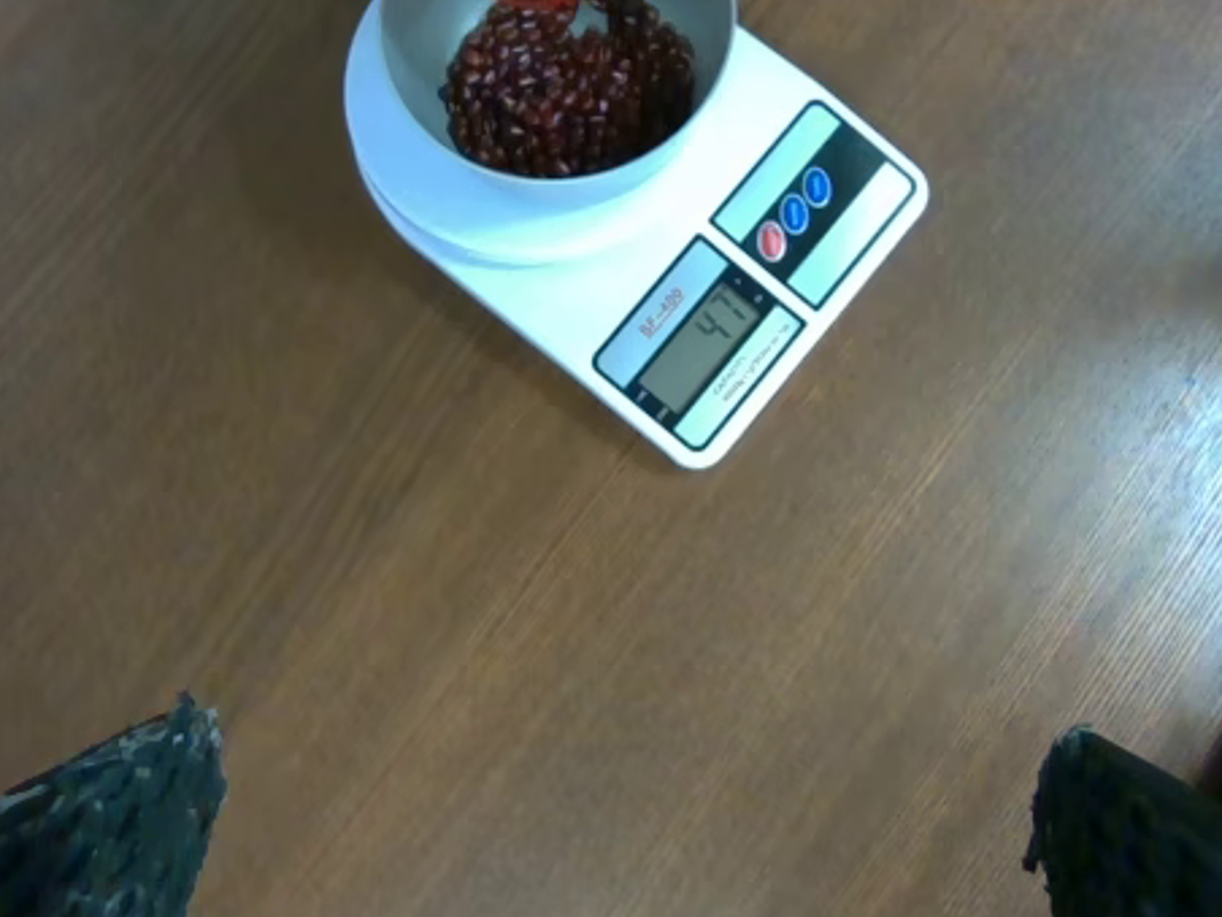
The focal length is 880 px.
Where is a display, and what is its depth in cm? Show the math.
Location: (723, 323)
Edge pixels: (657, 399), (740, 299)
Size in the image = √((740 − 657)² + (399 − 299)²) = 130 px
Real size ≈ 5.1 cm
Distance from the camera = focal length × real size / size in the image = 880 × 5.1 / 130 = 34.5 cm
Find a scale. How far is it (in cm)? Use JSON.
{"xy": [679, 285], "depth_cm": 34.2}
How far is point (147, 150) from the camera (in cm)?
38.2
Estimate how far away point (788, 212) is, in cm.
34.7
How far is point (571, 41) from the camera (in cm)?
32.9
